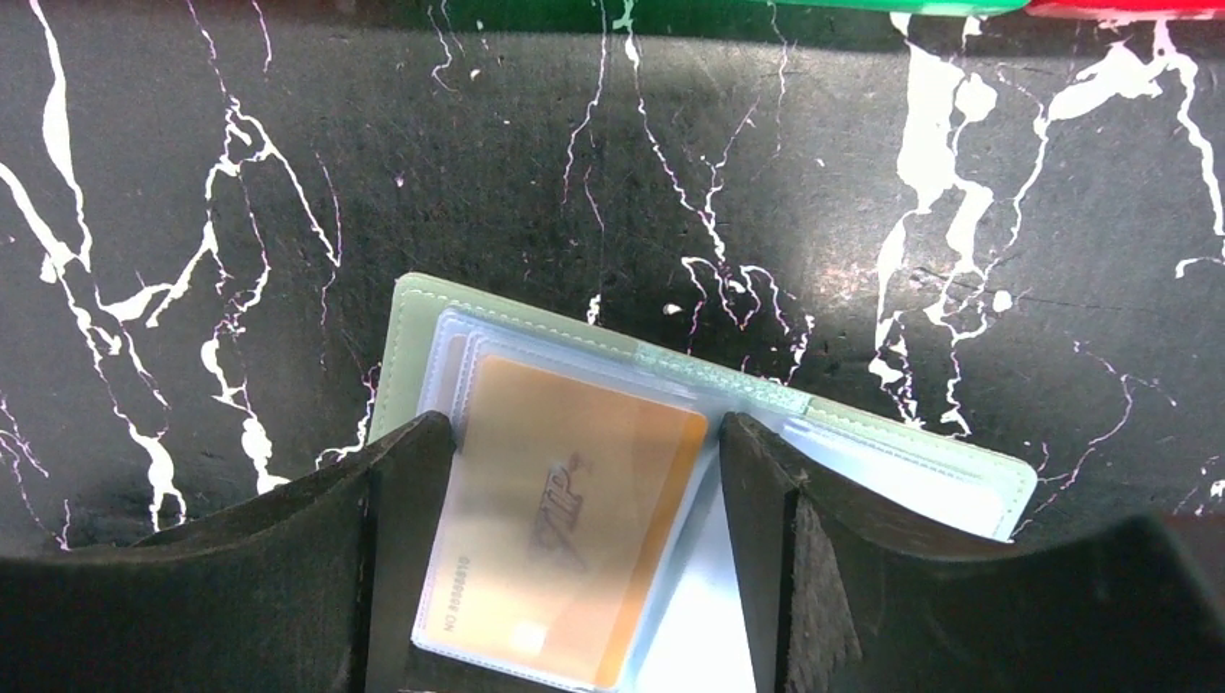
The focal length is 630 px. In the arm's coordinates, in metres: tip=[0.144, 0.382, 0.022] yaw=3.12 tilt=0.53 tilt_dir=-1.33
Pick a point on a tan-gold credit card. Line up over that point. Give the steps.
Tan-gold credit card: at (575, 458)
Where the gripper would land: (580, 426)
Offset right in the image ≈ -0.002 m
Offset up in the image ≈ -0.008 m
Image right, in the arm's axes = (cos(yaw), sin(yaw)) = (cos(3.12), sin(3.12)) = (-1.000, 0.022)
Image up, in the arm's axes = (-sin(yaw), cos(yaw)) = (-0.022, -1.000)
Move = offset right · image right + offset up · image up = -0.002 · (-1.000, 0.022) + (-0.008) · (-0.022, -1.000) = (0.002, 0.008) m
Target = tip + move = (0.144, 0.382) + (0.002, 0.008) = (0.146, 0.390) m
Length of the move = √(0.002² + 0.008²) = 0.008 m
Already lined up (within 0.02 m)? 0.008 < 0.02, so yes
